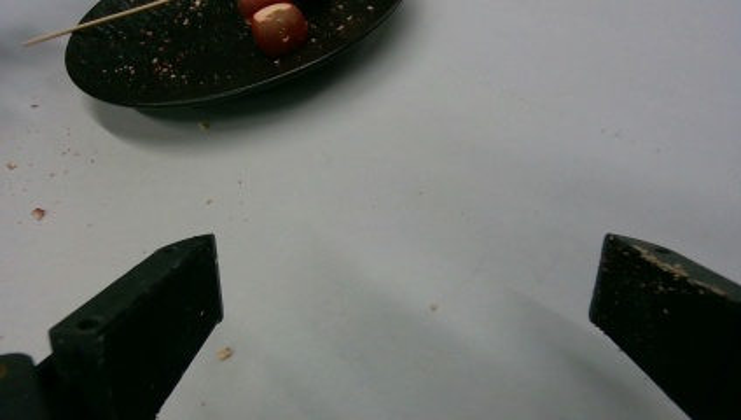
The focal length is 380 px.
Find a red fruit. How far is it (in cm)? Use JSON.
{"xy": [278, 23], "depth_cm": 19.2}
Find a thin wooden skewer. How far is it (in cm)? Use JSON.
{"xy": [81, 27], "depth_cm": 23.2}
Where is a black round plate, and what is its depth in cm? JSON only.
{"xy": [173, 56], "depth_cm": 22.0}
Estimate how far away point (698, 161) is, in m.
0.139
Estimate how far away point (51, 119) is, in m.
0.219
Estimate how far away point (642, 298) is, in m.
0.074
